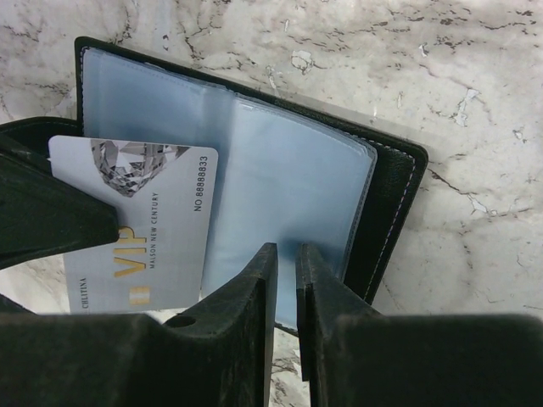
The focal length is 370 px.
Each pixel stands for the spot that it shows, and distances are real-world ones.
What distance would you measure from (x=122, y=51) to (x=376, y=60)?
0.363 feet

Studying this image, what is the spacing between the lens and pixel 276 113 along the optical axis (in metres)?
0.134

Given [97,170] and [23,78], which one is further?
[23,78]

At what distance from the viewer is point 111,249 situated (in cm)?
15.3

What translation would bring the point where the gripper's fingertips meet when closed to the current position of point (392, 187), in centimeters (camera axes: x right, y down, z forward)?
(3.7, -2.5, -1.9)

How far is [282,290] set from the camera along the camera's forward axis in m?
0.161

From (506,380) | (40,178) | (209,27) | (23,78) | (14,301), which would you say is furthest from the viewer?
(14,301)

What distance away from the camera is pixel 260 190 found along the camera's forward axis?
0.147 metres

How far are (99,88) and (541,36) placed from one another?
0.165 metres

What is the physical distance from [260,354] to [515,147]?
0.100 metres

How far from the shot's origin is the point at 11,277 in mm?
276

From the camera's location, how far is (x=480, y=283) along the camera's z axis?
0.424ft

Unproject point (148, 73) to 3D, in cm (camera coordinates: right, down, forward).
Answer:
(-4.9, -5.2, 15.3)

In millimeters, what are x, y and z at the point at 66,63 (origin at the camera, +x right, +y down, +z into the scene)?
(-98, -67, 185)

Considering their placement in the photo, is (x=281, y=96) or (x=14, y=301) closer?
(x=281, y=96)

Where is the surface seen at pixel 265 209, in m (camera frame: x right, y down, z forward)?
(-0.002, 0.002, 0.149)

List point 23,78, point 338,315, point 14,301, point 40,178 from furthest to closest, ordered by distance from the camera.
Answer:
point 14,301, point 23,78, point 40,178, point 338,315

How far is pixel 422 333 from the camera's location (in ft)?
0.103

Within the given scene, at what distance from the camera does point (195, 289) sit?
176 mm

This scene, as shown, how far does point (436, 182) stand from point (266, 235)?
6.9cm

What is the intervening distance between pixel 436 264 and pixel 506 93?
2.54 inches

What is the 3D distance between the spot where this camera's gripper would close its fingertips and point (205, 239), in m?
0.038

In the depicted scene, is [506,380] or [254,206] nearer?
[506,380]

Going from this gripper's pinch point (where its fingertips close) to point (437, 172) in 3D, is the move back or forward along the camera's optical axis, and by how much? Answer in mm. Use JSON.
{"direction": "back", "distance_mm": 25}

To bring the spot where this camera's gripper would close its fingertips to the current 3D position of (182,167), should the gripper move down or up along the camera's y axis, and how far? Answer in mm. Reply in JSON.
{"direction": "up", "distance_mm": 33}

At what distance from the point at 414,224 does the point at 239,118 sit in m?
0.077

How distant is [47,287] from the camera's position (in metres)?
0.260
